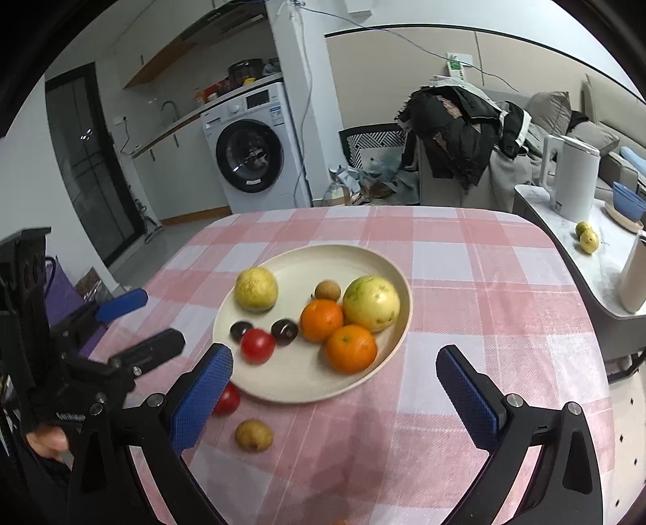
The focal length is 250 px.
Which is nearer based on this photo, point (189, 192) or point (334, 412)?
point (334, 412)

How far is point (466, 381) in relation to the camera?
0.252ft

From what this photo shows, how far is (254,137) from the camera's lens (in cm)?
132.7

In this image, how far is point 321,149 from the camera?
1305 mm

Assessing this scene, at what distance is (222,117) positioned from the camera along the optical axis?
3.897ft

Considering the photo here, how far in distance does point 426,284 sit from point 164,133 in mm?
2270

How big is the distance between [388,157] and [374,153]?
108 mm

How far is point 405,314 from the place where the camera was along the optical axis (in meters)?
0.209

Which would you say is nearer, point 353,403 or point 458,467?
point 458,467

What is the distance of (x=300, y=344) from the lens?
0.749ft

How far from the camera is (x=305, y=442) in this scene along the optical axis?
0.158m

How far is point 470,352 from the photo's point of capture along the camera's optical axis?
188mm

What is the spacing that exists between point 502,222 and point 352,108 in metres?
1.691

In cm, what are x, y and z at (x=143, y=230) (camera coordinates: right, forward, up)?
(-199.6, 200.0, 50.4)

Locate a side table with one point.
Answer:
[565, 234]

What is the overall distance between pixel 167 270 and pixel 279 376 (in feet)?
1.207

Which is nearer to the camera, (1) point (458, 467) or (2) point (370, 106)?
(1) point (458, 467)

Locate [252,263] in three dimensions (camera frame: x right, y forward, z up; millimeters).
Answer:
(-123, 362, 22)
